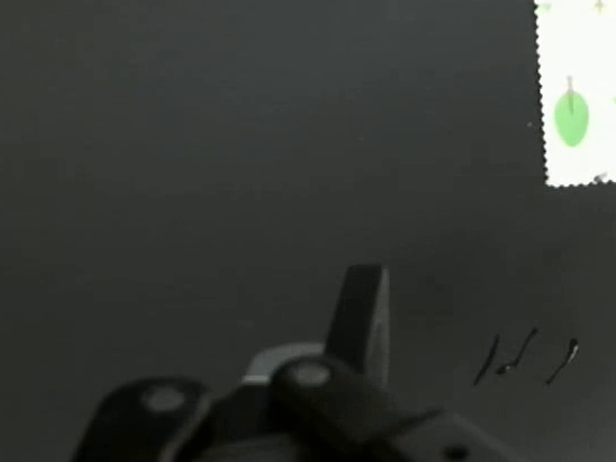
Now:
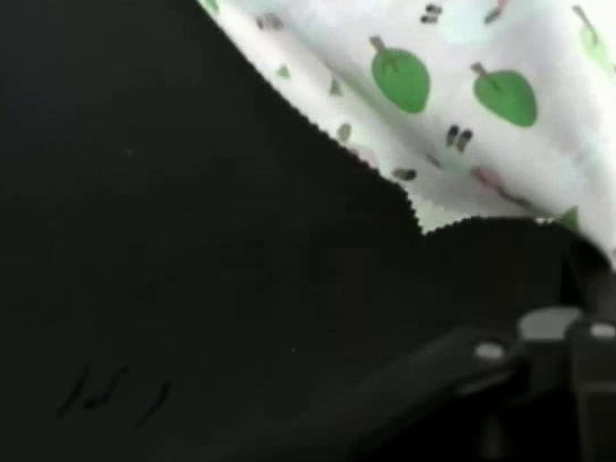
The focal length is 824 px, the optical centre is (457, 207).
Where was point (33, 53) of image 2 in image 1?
[434, 43]
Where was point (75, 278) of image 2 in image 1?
[483, 254]
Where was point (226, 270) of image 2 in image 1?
out of view
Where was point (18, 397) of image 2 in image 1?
[434, 373]
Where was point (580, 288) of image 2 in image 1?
on the gripper
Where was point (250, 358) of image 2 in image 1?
out of view
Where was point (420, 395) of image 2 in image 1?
on the gripper
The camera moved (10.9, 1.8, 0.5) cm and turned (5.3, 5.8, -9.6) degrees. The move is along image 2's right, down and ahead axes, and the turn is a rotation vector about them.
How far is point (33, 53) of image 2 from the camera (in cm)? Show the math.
Same point in image 1: (434, 43)
Lens distortion: small
Corrected for the turn = (434, 43) rotated by (-5.3, -5.8, 9.6) degrees = (372, 111)
Parallax in x = 372 - 33 = 339 px
Pixels from centre = 372 - 457 = -85 px
Depth = (focal length * move right - pixels from centre * move ahead) / parallax = (824 * 10.9 - (-85) * 0.5) / 339 = (8981.6 - (-42.5)) / 339 = 9024.1 / 339 = 26.6 cm
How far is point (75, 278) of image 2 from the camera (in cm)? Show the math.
Same point in image 1: (483, 254)
Lens distortion: small
Corrected for the turn = (483, 254) rotated by (-5.3, -5.8, 9.6) degrees = (385, 328)
Parallax in x = 385 - 75 = 310 px
Pixels from centre = 385 - 457 = -72 px
Depth = (focal length * move right - pixels from centre * move ahead) / parallax = (824 * 10.9 - (-72) * 0.5) / 310 = (8981.6 - (-36)) / 310 = 9017.6 / 310 = 29.1 cm
